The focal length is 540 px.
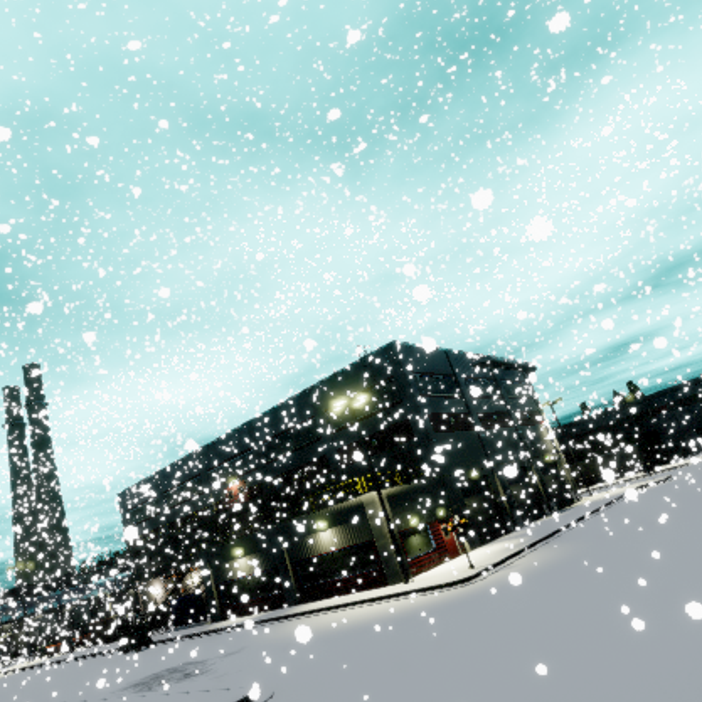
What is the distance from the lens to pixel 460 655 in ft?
41.5

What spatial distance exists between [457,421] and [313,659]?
27.0 metres

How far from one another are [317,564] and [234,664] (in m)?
12.7

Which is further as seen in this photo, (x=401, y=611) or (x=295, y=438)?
(x=295, y=438)

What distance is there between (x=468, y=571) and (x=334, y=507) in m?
9.11

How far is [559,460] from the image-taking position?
55234 millimetres

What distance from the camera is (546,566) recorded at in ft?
72.8

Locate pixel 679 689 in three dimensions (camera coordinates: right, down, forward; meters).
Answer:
(4.57, 4.82, 7.97)

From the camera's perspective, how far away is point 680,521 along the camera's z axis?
24.3 meters

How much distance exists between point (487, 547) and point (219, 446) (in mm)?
24257

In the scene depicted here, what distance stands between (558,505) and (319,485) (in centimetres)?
2331

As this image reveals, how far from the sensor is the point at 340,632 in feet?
66.4

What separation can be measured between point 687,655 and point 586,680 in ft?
5.31

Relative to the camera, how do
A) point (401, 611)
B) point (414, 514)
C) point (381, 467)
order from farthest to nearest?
point (381, 467) → point (414, 514) → point (401, 611)

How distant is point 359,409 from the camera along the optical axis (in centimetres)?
4101

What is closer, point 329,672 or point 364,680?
point 364,680

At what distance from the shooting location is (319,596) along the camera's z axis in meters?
31.7

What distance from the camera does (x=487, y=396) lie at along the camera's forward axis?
4852 cm

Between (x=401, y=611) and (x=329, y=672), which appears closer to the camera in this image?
(x=329, y=672)

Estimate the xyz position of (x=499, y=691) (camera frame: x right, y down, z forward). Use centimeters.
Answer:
(258, 611, 972)

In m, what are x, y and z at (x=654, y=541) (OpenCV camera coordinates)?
(11.08, 7.18, 21.05)

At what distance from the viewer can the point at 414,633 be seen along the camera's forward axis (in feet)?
53.7

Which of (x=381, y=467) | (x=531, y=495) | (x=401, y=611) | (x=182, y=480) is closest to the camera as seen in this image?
(x=401, y=611)
